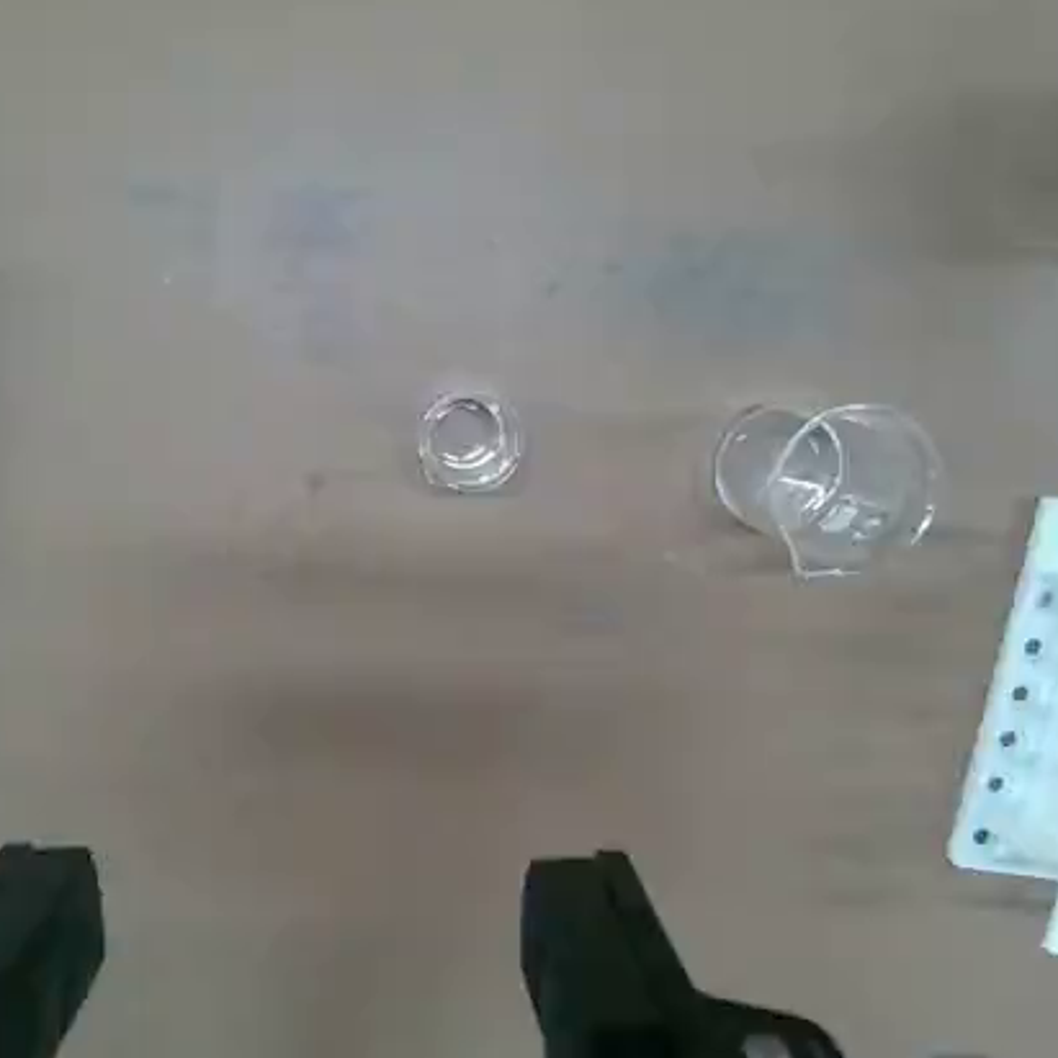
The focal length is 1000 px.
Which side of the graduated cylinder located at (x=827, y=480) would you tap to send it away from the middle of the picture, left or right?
left
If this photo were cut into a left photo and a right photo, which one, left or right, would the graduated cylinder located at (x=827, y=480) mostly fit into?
right
